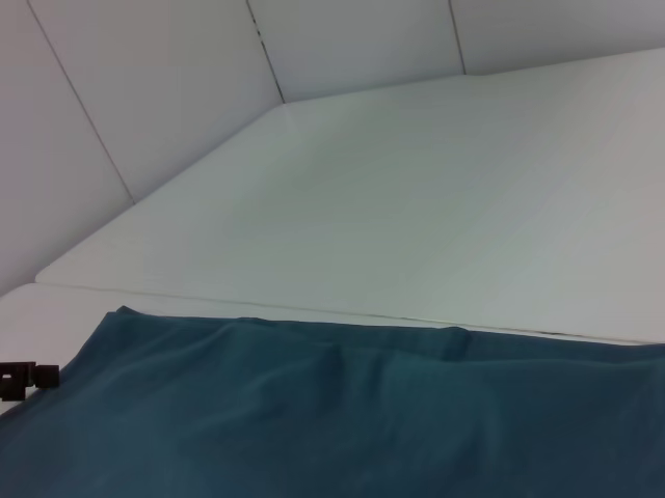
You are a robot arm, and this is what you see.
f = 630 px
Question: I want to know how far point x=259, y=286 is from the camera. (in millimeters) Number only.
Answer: 607

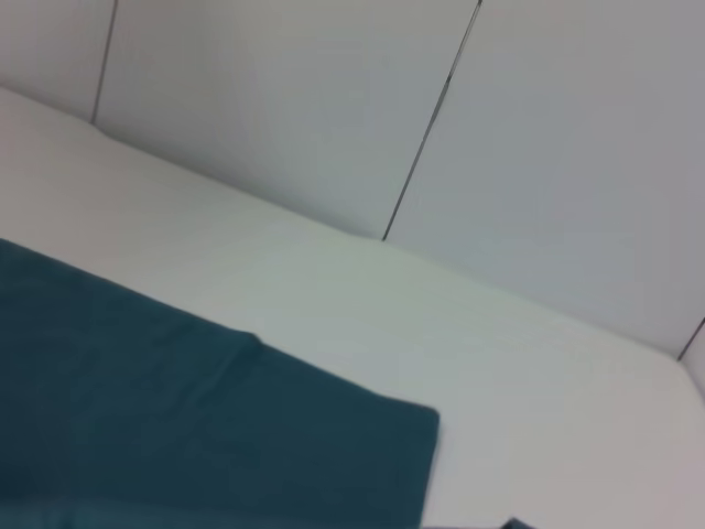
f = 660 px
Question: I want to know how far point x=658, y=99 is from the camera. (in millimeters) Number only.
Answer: 709

